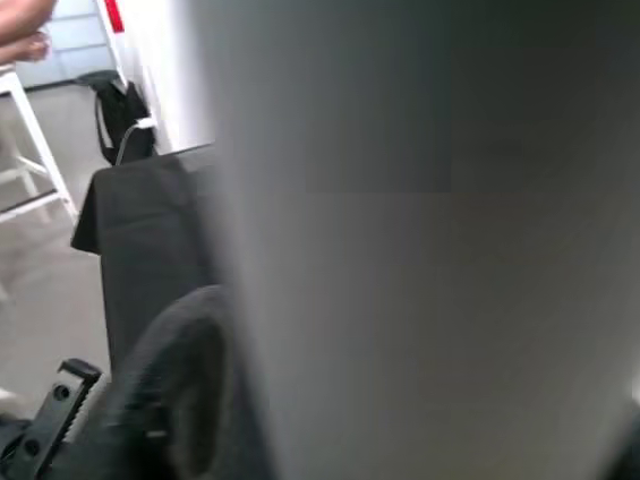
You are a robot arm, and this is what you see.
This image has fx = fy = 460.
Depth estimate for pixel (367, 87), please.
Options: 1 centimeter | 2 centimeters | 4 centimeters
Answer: 4 centimeters
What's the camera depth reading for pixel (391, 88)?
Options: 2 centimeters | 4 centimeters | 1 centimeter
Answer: 4 centimeters
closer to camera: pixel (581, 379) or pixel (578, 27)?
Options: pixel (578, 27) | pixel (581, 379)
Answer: pixel (578, 27)
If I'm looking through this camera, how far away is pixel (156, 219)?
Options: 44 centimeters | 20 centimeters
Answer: 44 centimeters
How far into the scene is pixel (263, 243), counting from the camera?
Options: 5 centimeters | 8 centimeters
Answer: 5 centimeters
